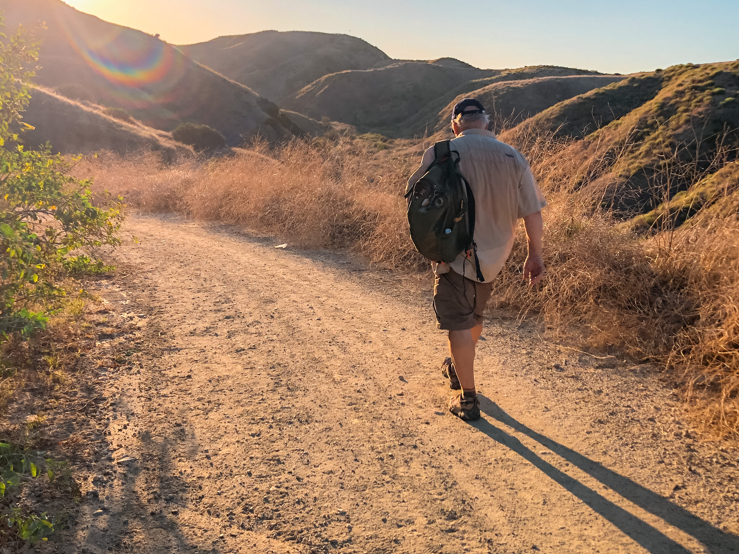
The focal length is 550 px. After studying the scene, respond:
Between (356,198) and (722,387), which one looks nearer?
(722,387)

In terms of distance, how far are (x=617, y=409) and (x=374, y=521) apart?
1964 mm

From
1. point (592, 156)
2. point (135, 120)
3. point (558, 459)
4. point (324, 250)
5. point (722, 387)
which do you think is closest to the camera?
point (558, 459)

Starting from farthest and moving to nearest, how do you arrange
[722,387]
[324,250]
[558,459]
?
[324,250], [722,387], [558,459]

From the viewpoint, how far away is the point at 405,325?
5.18 metres

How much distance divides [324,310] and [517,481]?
116 inches

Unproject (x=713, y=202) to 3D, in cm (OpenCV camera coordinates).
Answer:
(344, -76, 568)

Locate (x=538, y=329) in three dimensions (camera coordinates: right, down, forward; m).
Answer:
(1.52, 0.47, 5.05)

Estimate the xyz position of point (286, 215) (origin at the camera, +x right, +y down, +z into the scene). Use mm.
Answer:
(-1428, -1060, 9184)

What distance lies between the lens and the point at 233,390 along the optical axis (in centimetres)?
387

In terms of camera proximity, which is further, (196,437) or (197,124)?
(197,124)

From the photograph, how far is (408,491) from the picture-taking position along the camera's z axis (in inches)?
113

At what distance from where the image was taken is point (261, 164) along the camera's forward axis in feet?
39.3

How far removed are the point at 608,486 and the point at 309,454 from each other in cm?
160

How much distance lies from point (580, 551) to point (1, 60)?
408 centimetres

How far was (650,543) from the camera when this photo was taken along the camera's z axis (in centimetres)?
255

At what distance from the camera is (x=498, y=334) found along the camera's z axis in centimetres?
497

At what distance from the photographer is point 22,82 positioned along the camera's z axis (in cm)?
339

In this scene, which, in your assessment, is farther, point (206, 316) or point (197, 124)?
point (197, 124)

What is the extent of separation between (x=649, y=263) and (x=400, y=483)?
3.30m

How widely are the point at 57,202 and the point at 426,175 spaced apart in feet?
7.92

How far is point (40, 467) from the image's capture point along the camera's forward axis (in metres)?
2.58

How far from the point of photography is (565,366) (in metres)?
4.36
